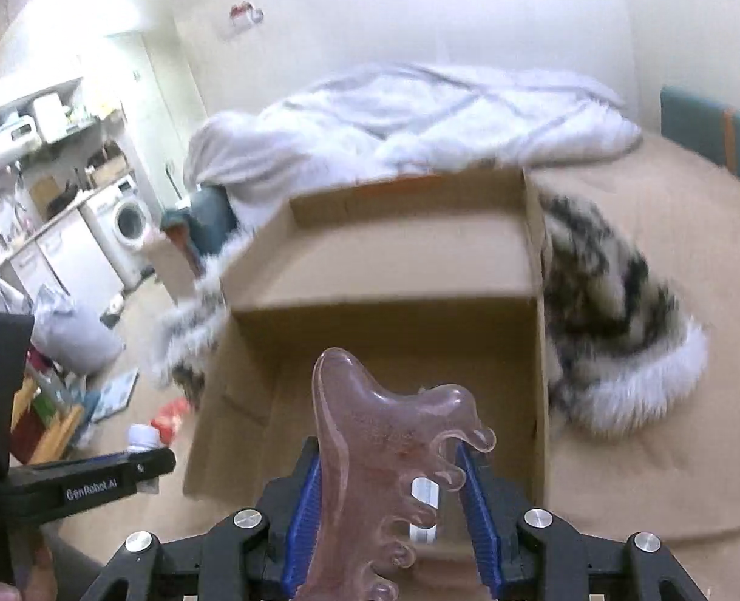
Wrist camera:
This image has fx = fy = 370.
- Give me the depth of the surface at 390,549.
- 103 mm.
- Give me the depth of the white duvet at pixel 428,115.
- 1115 mm.
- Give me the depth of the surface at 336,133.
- 1160 mm.
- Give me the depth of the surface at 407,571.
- 240 mm.
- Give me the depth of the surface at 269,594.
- 56 mm.
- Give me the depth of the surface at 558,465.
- 279 mm.
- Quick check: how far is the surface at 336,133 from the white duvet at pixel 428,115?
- 303 mm.
